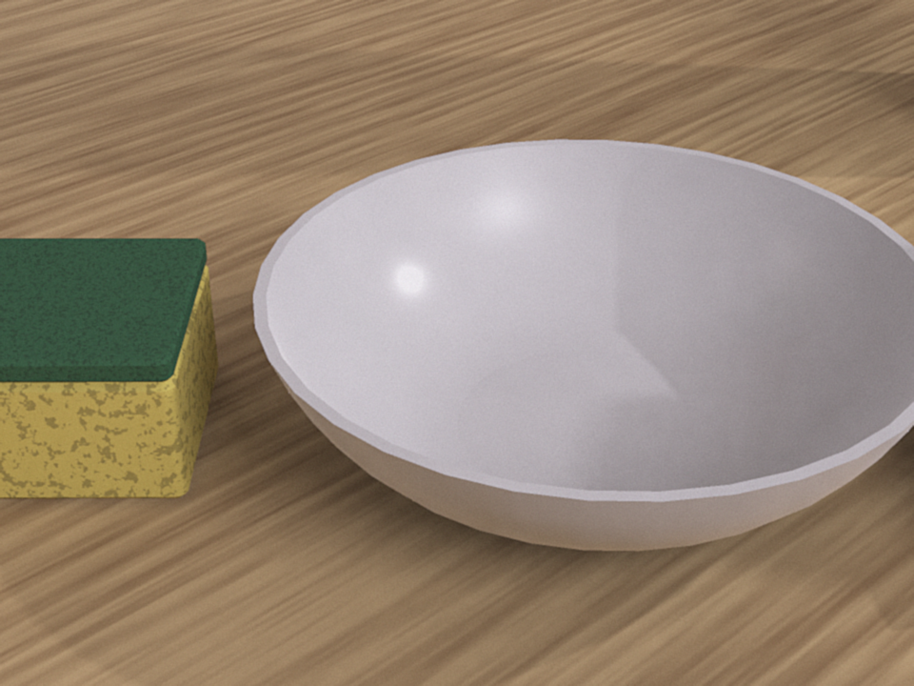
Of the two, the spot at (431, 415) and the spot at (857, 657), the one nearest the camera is the spot at (857, 657).
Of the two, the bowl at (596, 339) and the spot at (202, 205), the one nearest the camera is the bowl at (596, 339).
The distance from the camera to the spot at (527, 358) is 383 mm.
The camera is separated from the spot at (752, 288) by 385 mm.
